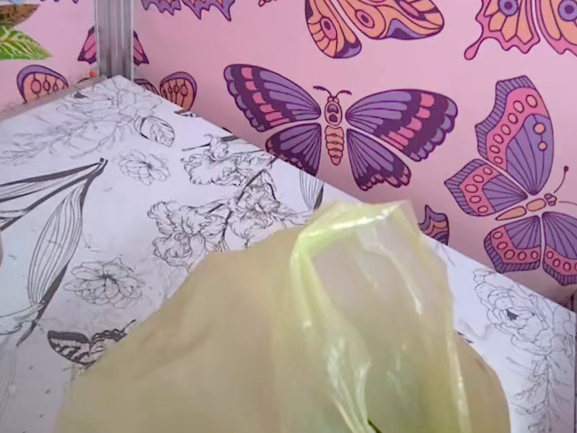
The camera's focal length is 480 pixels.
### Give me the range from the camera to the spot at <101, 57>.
0.770 m

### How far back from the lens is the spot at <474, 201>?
0.620 m

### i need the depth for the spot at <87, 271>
0.483 m

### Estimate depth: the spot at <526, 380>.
0.474 m

